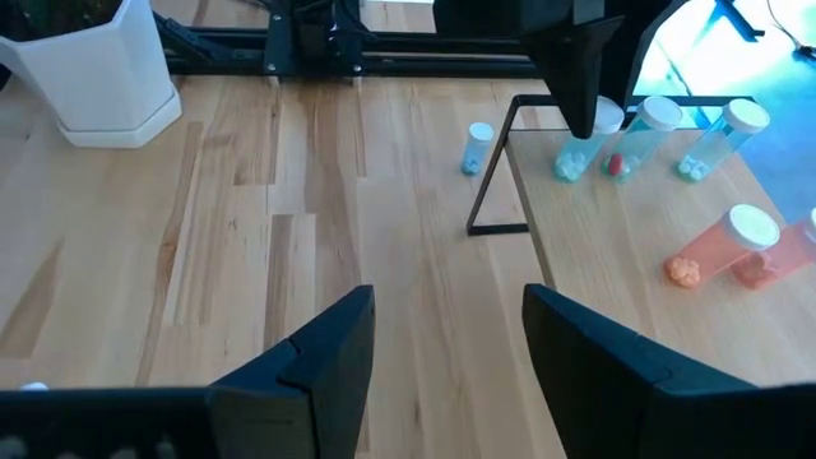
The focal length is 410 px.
What gripper opening do I need for the orange-pink bottle at pixel (743, 235), in cm?
2.6 cm
